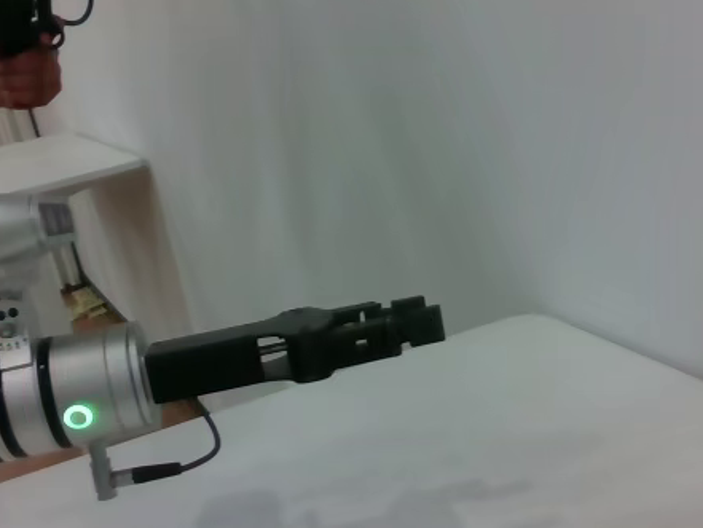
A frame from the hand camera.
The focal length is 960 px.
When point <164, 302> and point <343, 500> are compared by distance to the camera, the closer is point <343, 500>.
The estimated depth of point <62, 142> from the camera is 250 cm.
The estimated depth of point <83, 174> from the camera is 201 cm.
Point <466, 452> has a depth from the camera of 65 cm.
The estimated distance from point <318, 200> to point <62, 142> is 148 cm.
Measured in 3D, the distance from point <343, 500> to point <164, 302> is 161 cm.
